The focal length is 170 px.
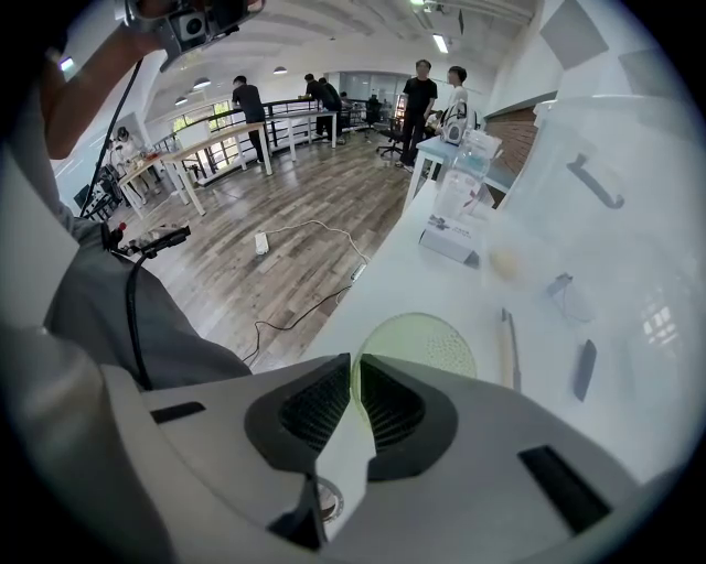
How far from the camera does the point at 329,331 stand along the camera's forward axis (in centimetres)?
18.1

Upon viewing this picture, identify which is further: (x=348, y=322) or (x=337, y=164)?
(x=337, y=164)

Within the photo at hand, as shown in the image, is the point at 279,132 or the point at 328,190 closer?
the point at 328,190

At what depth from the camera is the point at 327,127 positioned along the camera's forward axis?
2.981 meters

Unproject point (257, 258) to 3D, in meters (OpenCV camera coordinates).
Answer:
(-0.771, -0.147, 1.214)

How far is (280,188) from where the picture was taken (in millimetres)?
1861

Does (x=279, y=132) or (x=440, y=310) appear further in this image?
(x=279, y=132)

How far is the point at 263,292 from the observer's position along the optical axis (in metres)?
1.052

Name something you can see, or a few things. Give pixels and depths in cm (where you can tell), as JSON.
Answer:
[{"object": "pale green translucent cup", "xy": [418, 345]}, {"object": "white bench", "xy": [386, 277], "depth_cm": 23.3}, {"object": "white table", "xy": [375, 299], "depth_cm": 21.1}, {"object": "clear handled basket", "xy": [618, 255]}]

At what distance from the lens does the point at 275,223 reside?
146.6 centimetres

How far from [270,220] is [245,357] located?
1.236m

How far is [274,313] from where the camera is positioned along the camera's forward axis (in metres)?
0.978

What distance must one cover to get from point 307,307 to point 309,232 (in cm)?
71.0

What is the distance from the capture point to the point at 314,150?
287.5 centimetres

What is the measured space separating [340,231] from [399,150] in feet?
9.390

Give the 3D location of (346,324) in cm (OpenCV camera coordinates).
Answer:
(-0.8, 5.6, 18.9)

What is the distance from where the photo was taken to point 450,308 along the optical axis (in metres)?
0.208

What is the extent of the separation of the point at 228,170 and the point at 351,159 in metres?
2.195
